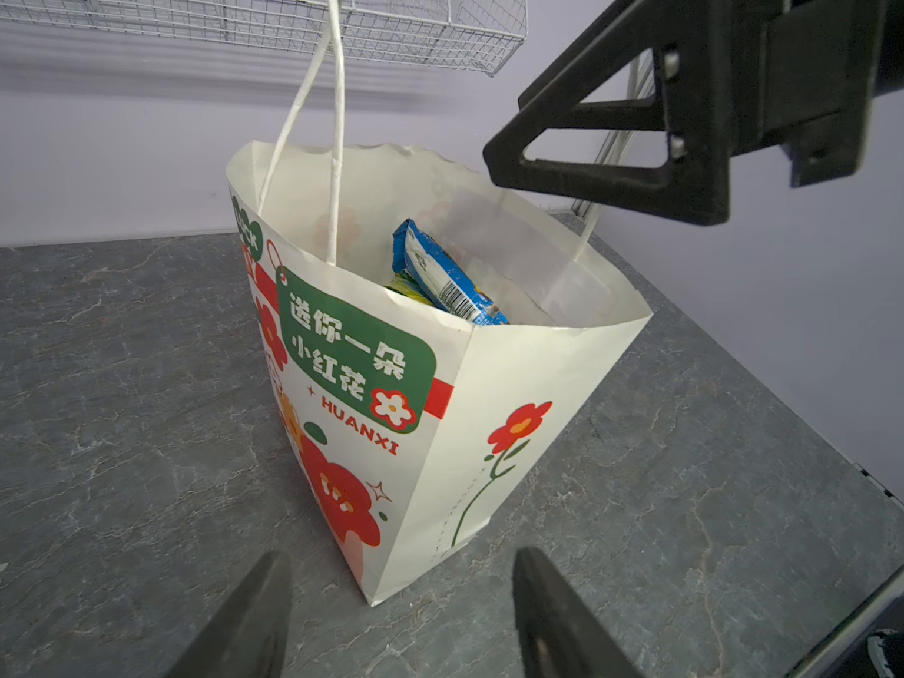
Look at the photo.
Robot, how far forward along the gripper's pointing direction is the teal packet near (421, 258) from your fingertips? Round it. Answer: approximately 22 centimetres
Move the end effector until it points at the teal packet near (421, 258) — how far in each direction, sideways and vertical? Round it. Answer: 2 centimetres right, then 1 centimetre up
